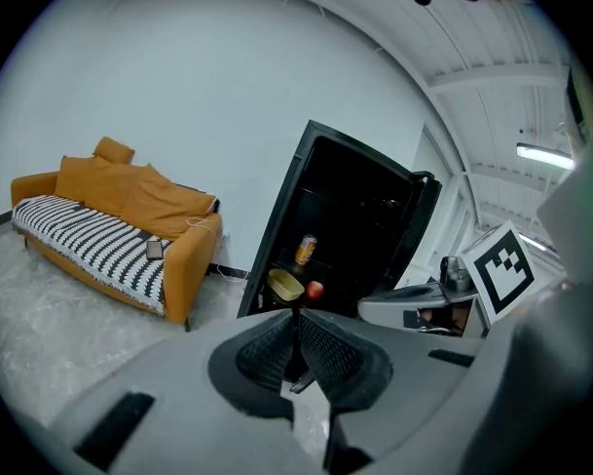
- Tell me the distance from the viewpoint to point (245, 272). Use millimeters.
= 1225
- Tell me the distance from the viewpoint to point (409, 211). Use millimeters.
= 356
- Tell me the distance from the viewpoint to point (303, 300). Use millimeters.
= 610
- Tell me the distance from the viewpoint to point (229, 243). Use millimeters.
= 1084
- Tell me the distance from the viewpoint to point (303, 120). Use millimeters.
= 855
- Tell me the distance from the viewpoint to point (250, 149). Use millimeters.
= 855
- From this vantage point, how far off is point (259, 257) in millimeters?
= 415
